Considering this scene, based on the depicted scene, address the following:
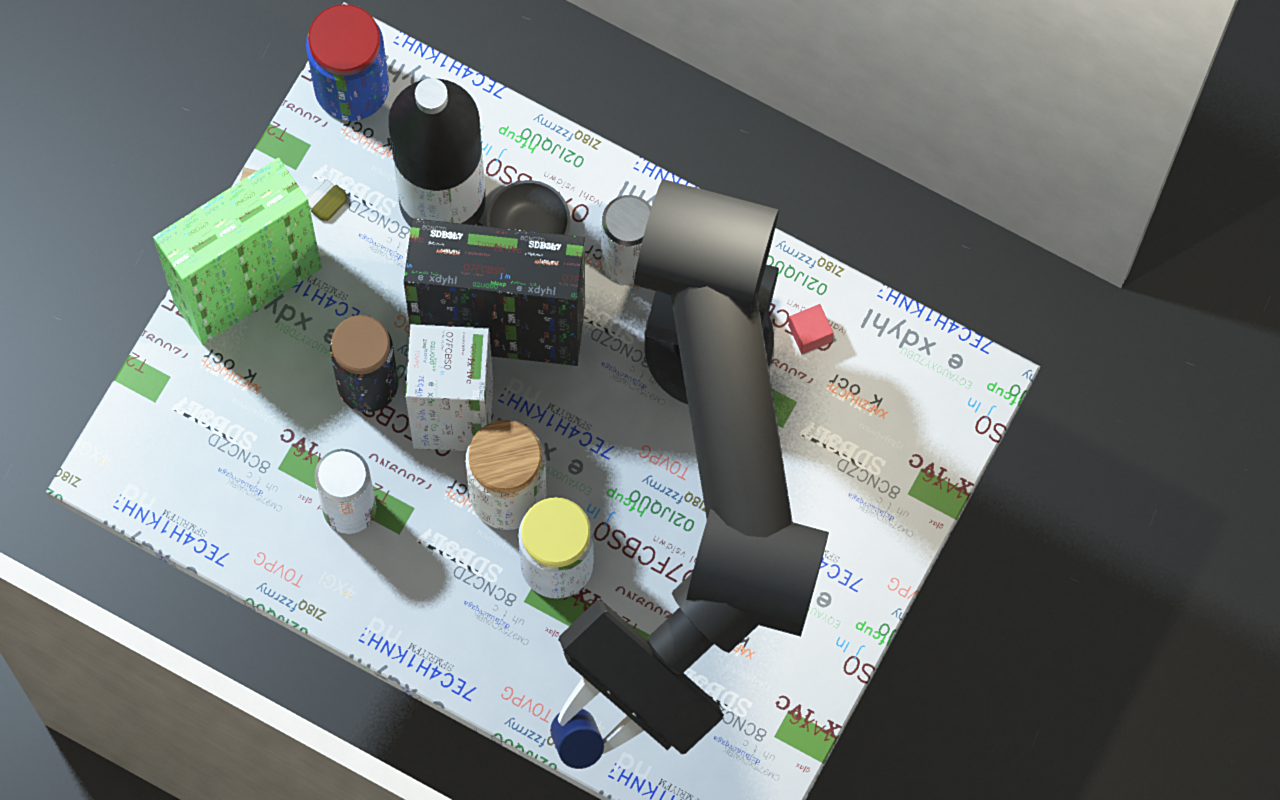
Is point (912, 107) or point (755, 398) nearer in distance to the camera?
point (755, 398)

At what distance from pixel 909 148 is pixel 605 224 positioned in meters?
0.80

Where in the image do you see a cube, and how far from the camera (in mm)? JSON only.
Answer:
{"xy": [810, 329], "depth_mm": 4244}

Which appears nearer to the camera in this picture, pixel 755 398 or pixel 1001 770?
pixel 755 398

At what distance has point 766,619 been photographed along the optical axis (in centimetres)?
377.7

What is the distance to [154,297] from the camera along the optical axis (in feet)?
16.13

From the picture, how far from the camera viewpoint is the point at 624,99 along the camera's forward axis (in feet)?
16.37

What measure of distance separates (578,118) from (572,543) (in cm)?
101.9

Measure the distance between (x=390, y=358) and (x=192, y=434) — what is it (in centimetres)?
24.2

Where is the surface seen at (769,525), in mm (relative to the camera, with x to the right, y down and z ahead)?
(114, 111, 3769)

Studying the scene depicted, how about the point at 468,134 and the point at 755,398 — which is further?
the point at 468,134

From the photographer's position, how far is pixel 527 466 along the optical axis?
408.3cm

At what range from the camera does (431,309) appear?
4134 mm

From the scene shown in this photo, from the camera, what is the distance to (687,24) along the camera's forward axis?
16.025ft

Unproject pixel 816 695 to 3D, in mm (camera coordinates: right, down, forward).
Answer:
(173, 289, 4176)

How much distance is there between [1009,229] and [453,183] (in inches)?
39.79

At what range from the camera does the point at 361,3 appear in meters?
5.02

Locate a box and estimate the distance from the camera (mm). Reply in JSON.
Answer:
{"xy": [499, 287], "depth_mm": 4056}

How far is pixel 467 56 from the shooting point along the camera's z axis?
5.00 metres
